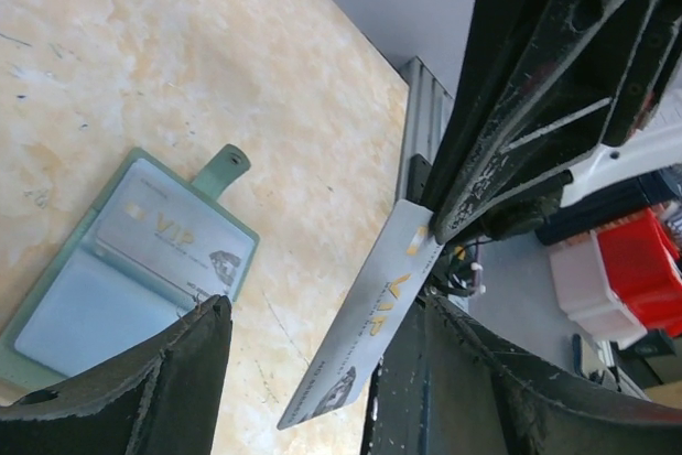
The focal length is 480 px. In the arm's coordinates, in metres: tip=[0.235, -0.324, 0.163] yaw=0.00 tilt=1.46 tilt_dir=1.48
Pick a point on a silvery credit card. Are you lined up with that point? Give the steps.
Silvery credit card: at (404, 252)
Where the gripper would land, going straight down: (138, 398)
Error right in the image ≈ 0.018 m
Error up in the image ≈ 0.018 m
Image right, in the arm's axes = (cos(yaw), sin(yaw)) = (cos(0.00), sin(0.00)) = (1.000, 0.000)
Image up, in the arm's axes = (-sin(yaw), cos(yaw)) = (0.000, 1.000)
Move = error right × image right + error up × image up = 0.018 × (1.000, 0.000) + 0.018 × (0.000, 1.000) = (0.018, 0.018) m
New position = tip + move = (0.235, -0.324) + (0.018, 0.018) = (0.253, -0.306) m
Distance to move = √(0.018² + 0.018²) = 0.025 m
Lined up (within 0.02 m)? 0.025 ≥ 0.02, so no
